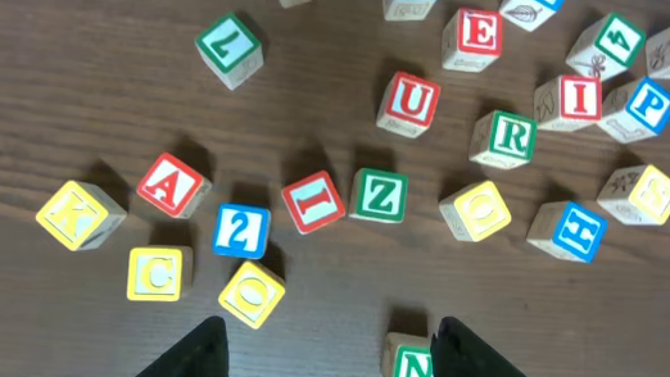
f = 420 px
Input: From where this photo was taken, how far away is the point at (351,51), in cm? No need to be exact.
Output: around 29 cm
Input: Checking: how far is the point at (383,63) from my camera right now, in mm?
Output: around 296 mm
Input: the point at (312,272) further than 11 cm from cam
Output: yes
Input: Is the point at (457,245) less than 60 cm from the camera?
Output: yes
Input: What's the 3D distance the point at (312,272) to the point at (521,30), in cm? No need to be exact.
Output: around 23 cm
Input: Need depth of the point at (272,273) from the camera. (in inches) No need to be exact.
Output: around 11 in
